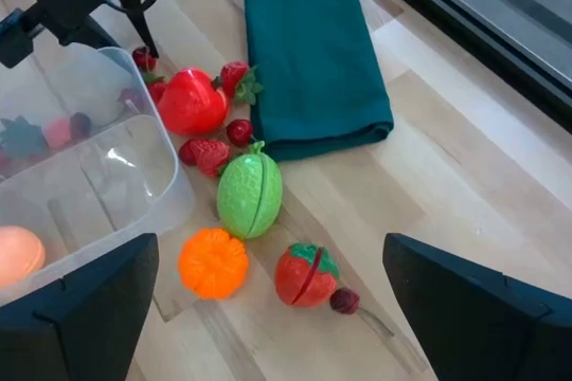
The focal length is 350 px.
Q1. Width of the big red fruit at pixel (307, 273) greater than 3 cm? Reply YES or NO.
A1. YES.

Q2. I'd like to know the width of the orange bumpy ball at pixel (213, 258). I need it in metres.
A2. 0.051 m.

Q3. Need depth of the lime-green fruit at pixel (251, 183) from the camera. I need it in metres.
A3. 0.255 m.

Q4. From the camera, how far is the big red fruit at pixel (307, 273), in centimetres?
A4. 23.1 cm.

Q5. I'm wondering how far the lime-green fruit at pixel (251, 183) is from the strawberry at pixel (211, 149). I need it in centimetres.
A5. 5.4 cm.

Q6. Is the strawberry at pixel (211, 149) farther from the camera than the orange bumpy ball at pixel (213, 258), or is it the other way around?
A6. The strawberry.

